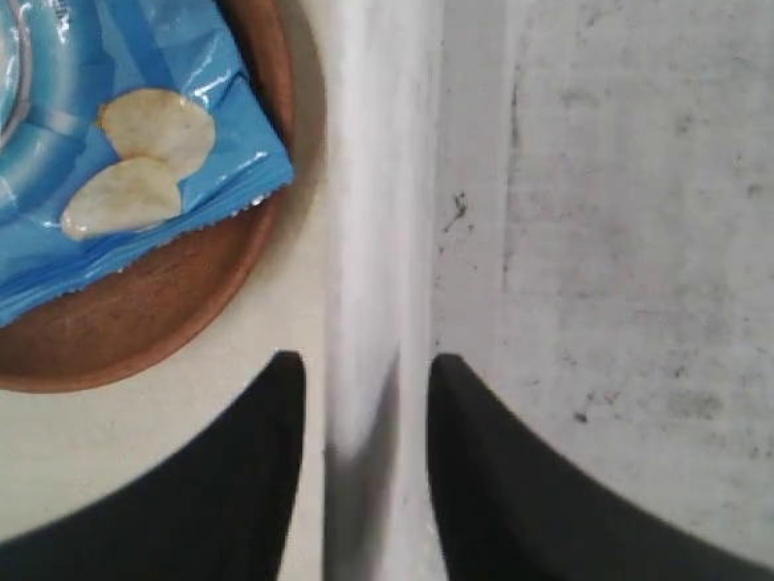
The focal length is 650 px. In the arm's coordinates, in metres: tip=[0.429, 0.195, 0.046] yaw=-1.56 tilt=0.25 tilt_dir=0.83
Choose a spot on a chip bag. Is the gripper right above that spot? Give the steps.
Chip bag: at (60, 118)
Spot straight below the gripper: (388, 330)
Offset right in the picture ≈ -0.068 m
Offset up in the picture ≈ 0.053 m
Picture right, in the arm's axes = (cos(yaw), sin(yaw)) = (cos(-1.56), sin(-1.56)) = (0.011, -1.000)
Picture up, in the arm's axes = (-sin(yaw), cos(yaw)) = (1.000, 0.011)
Move = offset right × picture right + offset up × picture up = -0.068 × (0.011, -1.000) + 0.053 × (1.000, 0.011) = (0.052, 0.069) m
Goal = tip + move = (0.429, 0.195) + (0.052, 0.069) = (0.481, 0.264) m
Length of the move = √(0.052² + 0.069²) = 0.086 m
Lined up (within 0.02 m)? 0.086 ≥ 0.02, so no
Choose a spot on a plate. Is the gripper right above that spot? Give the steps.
Plate: at (178, 330)
Spot straight below the gripper: (388, 330)
Offset right in the picture ≈ -0.052 m
Offset up in the picture ≈ 0.001 m
Picture right, in the arm's axes = (cos(yaw), sin(yaw)) = (cos(-1.56), sin(-1.56)) = (0.011, -1.000)
Picture up, in the arm's axes = (-sin(yaw), cos(yaw)) = (1.000, 0.011)
Move = offset right × picture right + offset up × picture up = -0.052 × (0.011, -1.000) + 0.001 × (1.000, 0.011) = (0.000, 0.052) m
Goal = tip + move = (0.429, 0.195) + (0.000, 0.052) = (0.429, 0.247) m
Length of the move = √(0.000² + 0.052²) = 0.052 m
Lined up (within 0.02 m)? 0.052 ≥ 0.02, so no
